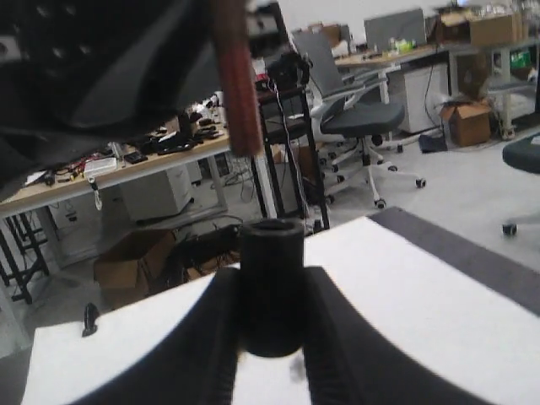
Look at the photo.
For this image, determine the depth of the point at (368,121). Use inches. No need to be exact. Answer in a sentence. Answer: I'd say 96 inches.
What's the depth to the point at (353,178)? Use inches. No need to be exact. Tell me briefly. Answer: About 114 inches.
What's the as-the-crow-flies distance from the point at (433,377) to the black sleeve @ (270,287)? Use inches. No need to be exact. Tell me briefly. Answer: About 2 inches.
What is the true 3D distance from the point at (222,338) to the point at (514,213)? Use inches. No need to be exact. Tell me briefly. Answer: Approximately 94 inches.
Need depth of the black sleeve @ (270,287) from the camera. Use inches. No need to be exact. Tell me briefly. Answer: Estimated at 4 inches.
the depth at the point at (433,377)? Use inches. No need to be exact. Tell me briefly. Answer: 3 inches or so.
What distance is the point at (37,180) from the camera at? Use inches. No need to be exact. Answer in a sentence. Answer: The depth is 69 inches.
